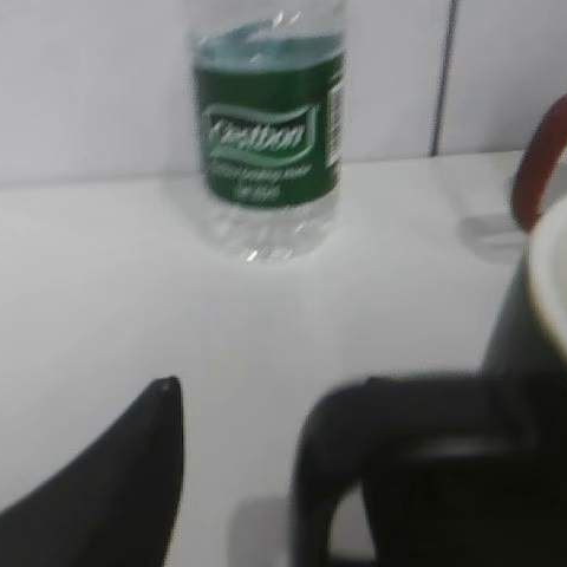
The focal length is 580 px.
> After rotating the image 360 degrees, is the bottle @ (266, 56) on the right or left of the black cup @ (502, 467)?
Left
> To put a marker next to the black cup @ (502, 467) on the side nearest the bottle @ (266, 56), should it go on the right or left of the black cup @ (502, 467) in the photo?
Left
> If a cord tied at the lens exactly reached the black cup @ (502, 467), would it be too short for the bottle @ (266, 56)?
Yes
